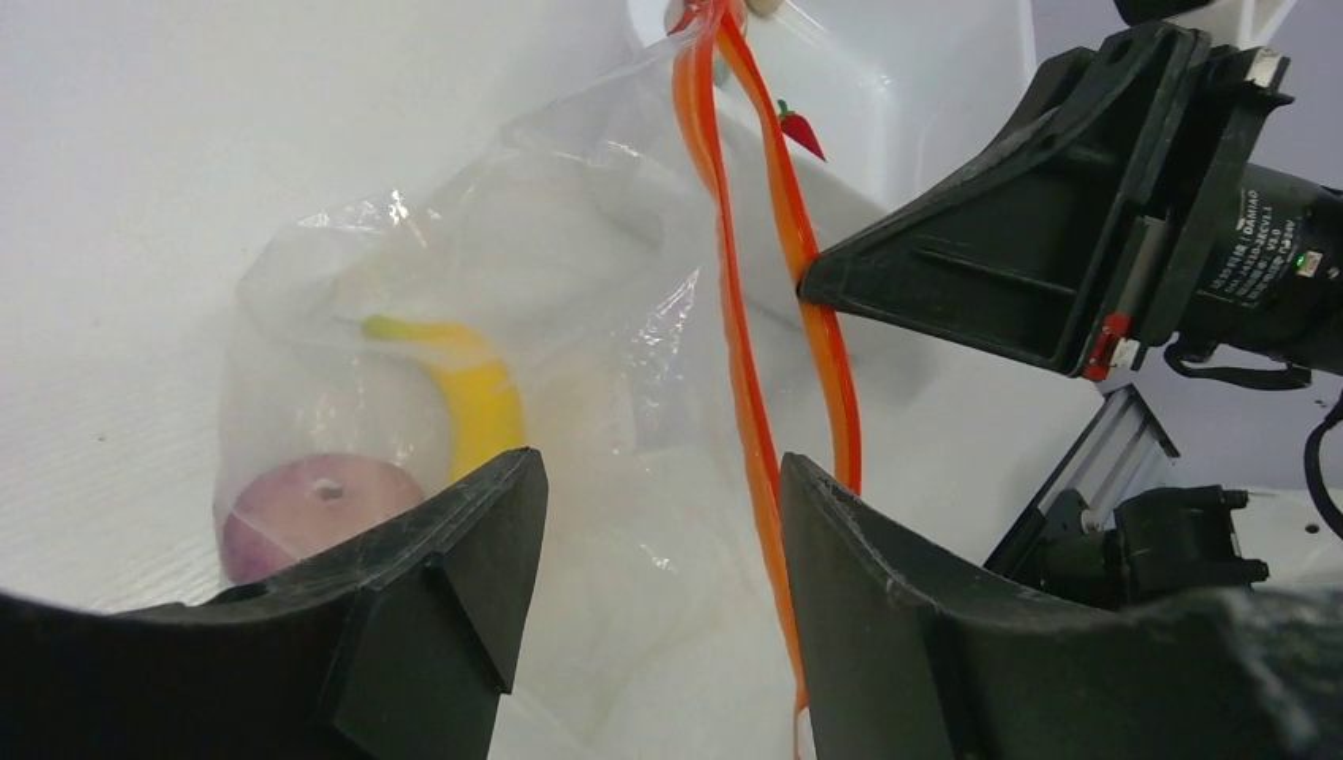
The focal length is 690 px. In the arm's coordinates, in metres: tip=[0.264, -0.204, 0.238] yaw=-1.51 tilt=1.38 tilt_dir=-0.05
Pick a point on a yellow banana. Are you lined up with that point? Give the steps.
Yellow banana: at (472, 380)
Going straight down, the gripper lands at: (443, 606)
Error right in the image ≈ -0.005 m (measured parallel to the ground, though from here the point appears right of the landing spot)
Error up in the image ≈ 0.119 m
Image right, in the arm's axes = (cos(yaw), sin(yaw)) = (cos(-1.51), sin(-1.51)) = (0.061, -0.998)
Image up, in the arm's axes = (-sin(yaw), cos(yaw)) = (0.998, 0.061)
Move = error right × image right + error up × image up = -0.005 × (0.061, -0.998) + 0.119 × (0.998, 0.061) = (0.118, 0.012) m
Target = tip + move = (0.264, -0.204) + (0.118, 0.012) = (0.382, -0.192) m
Length of the move = √(0.118² + 0.012²) = 0.119 m
Lined up (within 0.02 m)? 0.119 ≥ 0.02, so no
